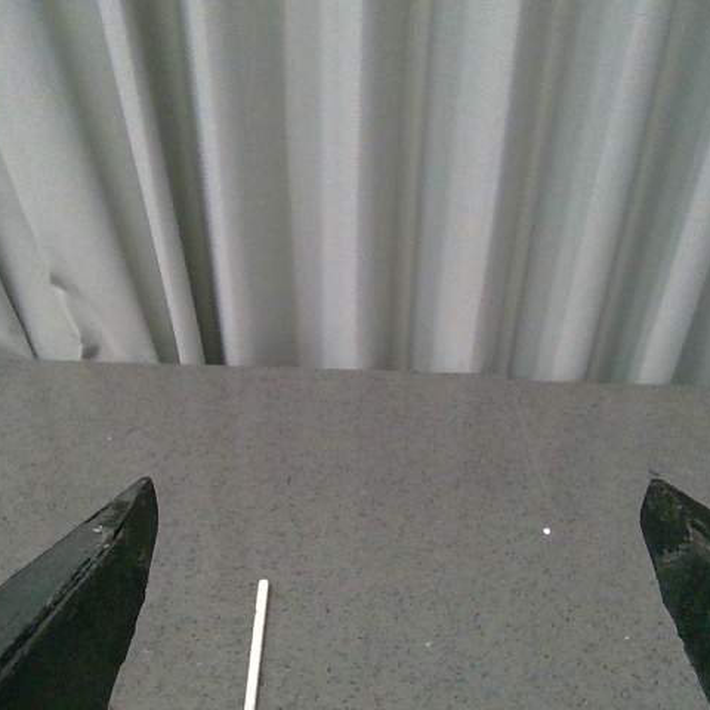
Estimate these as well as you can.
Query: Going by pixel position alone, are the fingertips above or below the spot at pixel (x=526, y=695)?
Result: above
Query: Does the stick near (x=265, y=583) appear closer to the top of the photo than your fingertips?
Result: no
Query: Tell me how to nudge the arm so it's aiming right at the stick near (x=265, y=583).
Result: left 62 millimetres / down 282 millimetres
